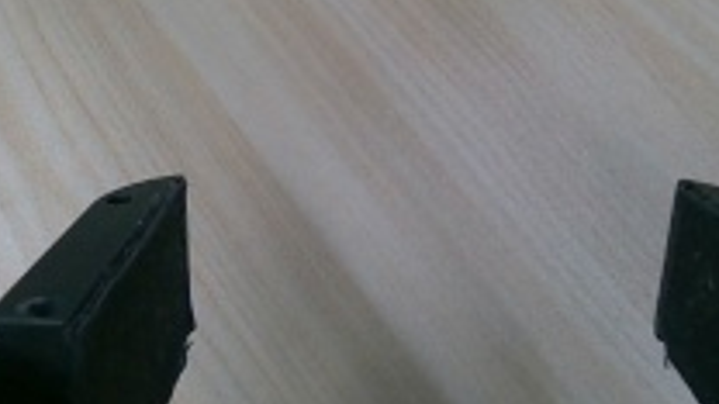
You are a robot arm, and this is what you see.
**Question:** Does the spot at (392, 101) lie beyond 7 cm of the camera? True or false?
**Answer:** true

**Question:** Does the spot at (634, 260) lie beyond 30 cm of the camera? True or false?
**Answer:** false

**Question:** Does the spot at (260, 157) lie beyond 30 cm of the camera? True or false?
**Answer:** false

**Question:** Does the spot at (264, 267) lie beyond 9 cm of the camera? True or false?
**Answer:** true

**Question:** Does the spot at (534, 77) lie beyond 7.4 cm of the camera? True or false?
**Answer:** true

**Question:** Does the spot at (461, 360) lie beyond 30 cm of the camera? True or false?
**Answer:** false

